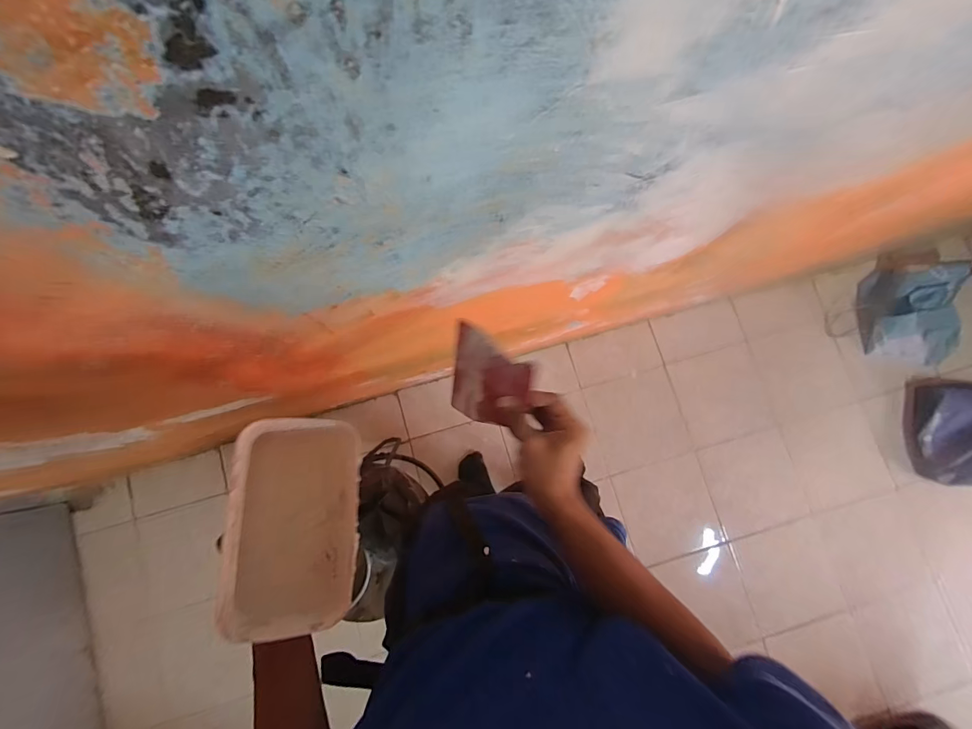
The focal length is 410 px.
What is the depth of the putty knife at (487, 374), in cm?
45.6
